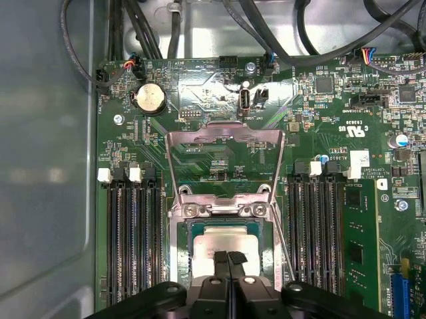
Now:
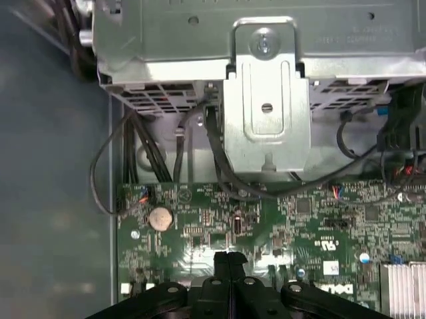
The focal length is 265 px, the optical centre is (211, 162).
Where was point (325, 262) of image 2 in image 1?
[352, 152]
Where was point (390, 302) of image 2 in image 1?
out of view
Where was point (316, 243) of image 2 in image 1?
[341, 129]
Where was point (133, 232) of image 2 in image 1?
[116, 116]
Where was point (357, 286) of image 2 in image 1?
[393, 180]
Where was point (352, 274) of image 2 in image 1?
[386, 166]
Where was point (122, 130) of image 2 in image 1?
[108, 8]
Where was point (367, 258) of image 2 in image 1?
[405, 141]
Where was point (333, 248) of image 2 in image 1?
[362, 134]
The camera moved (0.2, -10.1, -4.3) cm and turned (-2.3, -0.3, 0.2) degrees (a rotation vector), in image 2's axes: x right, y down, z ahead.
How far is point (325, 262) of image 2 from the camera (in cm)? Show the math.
Match in image 1: (352, 152)
Lens distortion: small
Corrected for the turn = (352, 152) rotated by (2.3, 0.3, -0.2) degrees = (354, 141)
Parallax in y = 141 - 262 = -121 px
Pixels from centre = 141 - 162 = -21 px
Depth = (focal length × move down - pixels from centre × move ahead) / parallax = (265 × (-10.1) - (-21) × (-4.3)) / (-121) = (-2676.5 - 90.3) / (-121) = -2766.8 / (-121) = 22.9 cm
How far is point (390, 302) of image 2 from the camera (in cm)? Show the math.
Match in image 1: out of view, so can't triangulate
Estimated depth ≈ 21.3 cm
